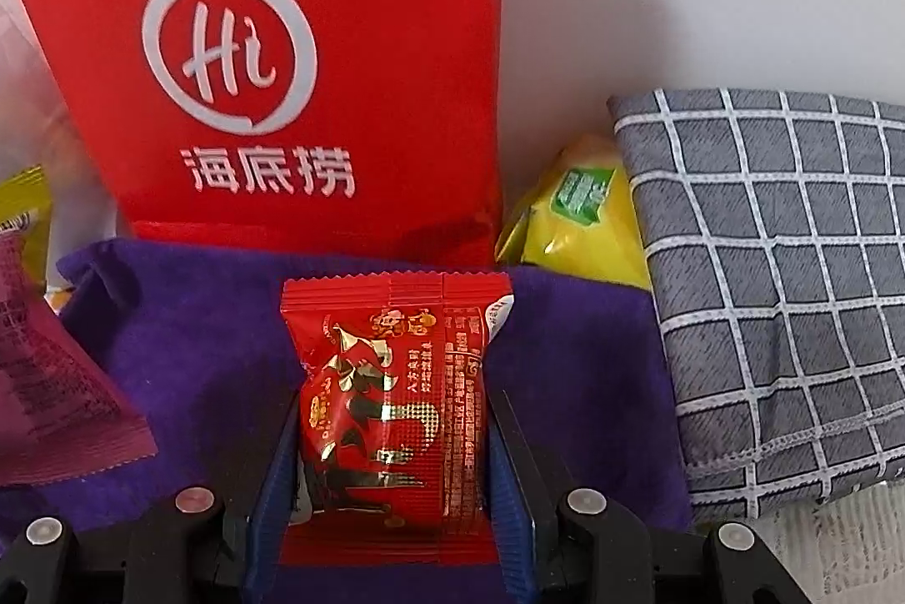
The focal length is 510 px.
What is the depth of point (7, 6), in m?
0.229
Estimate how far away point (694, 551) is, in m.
0.066
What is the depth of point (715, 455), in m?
0.175
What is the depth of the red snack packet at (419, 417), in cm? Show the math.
Physical span ≈ 3.9 cm
Endpoints: (299, 417), (488, 418)
Span in the image = √((488 - 299)² + (418 - 417)²) = 189 px
Distance = focal length · physical span / span in the image = 510 · 3.9 / 189 = 10.5 cm
